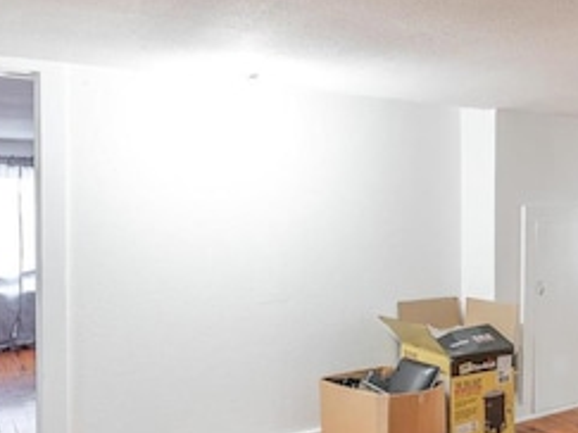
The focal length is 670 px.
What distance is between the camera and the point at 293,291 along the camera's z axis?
358 cm

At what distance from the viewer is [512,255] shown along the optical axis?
12.9 ft

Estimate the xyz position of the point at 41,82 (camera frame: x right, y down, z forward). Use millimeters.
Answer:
(-1023, -568, 3060)

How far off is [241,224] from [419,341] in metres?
1.11

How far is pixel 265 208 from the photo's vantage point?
3.51m

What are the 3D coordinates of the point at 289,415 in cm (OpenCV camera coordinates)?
(2, 106, 356)

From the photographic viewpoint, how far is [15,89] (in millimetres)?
4756

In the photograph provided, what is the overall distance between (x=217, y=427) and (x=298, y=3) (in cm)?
218

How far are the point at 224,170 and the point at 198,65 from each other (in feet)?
2.04

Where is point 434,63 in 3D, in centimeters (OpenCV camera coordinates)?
(62, -64, 278)

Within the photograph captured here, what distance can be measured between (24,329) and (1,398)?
2.02m

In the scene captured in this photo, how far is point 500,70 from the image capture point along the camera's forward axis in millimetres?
2869

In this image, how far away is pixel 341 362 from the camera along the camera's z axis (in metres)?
3.70

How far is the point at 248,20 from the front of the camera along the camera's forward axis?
7.42ft

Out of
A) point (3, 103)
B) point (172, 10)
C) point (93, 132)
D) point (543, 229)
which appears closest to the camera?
point (172, 10)

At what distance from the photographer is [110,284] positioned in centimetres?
319

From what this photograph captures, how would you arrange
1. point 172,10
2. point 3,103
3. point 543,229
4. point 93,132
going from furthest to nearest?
point 3,103 → point 543,229 → point 93,132 → point 172,10

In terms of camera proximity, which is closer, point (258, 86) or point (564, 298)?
point (258, 86)

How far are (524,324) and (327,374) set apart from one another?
1277mm

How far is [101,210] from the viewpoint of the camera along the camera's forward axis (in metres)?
3.18

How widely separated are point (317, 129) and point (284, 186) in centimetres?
37

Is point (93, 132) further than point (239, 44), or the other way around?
point (93, 132)
